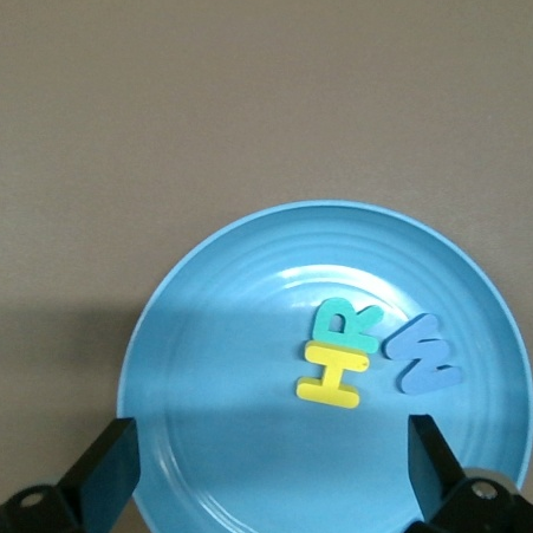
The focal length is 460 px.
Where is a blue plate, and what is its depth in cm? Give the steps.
Location: (245, 457)
Edge pixels: (123, 369), (530, 369)
Size in pixels = 530 - 123 = 407 px
True size: about 19.3 cm
Depth = focal length * true size / size in pixels = 460 * 19.3 / 407 = 21.8 cm
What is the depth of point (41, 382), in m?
0.233
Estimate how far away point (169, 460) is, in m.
0.220
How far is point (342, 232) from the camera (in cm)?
23.1
